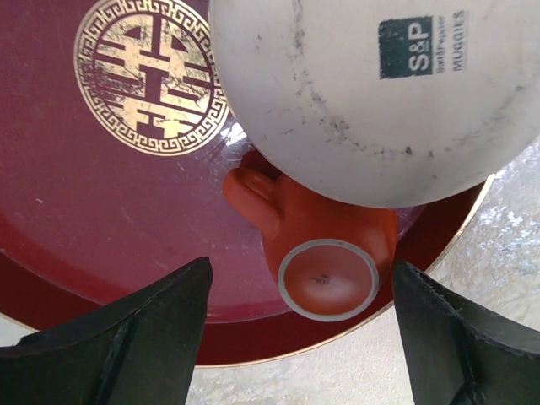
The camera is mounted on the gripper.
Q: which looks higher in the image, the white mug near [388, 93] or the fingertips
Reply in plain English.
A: The white mug near [388, 93] is higher in the image.
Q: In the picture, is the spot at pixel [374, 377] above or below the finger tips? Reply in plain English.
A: In the picture, the spot at pixel [374, 377] is below the finger tips.
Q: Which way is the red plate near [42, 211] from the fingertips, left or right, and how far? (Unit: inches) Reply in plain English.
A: Close to 5.6 inches left.
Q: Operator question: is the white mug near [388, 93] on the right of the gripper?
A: Yes.
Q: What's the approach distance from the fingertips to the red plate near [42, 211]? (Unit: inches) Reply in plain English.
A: Around 1.8 inches forward.
